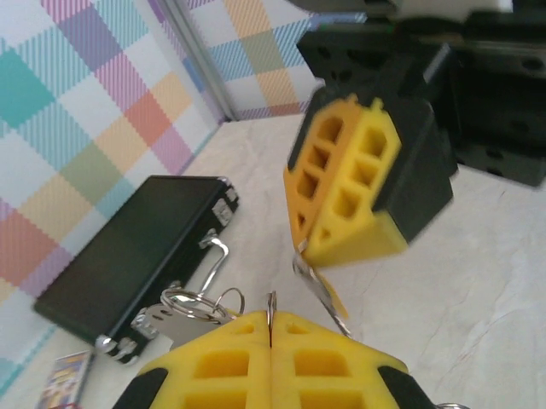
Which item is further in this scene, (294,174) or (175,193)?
(175,193)

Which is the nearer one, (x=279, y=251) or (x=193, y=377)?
(x=193, y=377)

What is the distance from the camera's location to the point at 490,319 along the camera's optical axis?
1.018 ft

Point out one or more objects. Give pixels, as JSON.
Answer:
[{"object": "keyring", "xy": [271, 305]}]

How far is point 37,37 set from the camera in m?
0.539

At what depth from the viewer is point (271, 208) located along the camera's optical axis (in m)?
0.546

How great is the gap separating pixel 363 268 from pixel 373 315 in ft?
0.202

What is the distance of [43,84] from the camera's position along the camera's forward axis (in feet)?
1.797

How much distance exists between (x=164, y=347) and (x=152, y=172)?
411mm

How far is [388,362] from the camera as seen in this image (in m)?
0.065

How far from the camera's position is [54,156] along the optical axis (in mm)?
564

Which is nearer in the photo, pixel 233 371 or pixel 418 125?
pixel 233 371

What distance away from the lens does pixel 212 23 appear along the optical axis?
2.466ft

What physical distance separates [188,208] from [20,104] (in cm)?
31.4

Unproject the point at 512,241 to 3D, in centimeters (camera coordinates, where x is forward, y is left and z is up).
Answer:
(35.3, -26.0, -3.8)

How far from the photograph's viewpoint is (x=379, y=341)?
0.335 m

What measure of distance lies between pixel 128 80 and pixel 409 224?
2.285 feet

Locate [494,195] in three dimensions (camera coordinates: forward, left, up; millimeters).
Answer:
(402, -274, 12)
